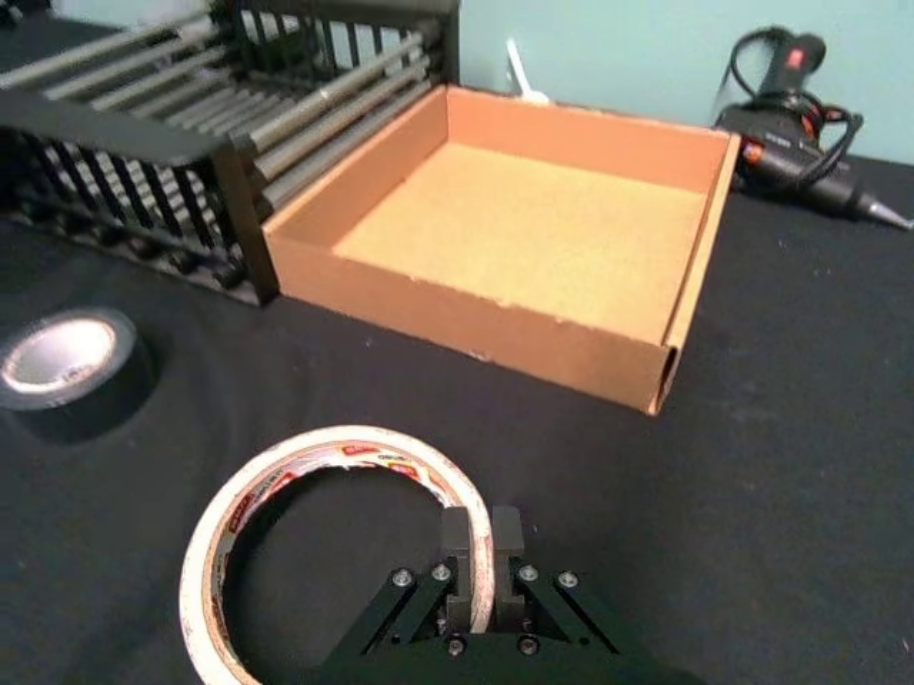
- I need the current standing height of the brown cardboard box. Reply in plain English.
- It's 3.9 cm tall.
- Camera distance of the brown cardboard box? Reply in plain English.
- Roughly 32.0 cm from the viewpoint.
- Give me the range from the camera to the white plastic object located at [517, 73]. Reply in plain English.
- 46.5 cm or so.
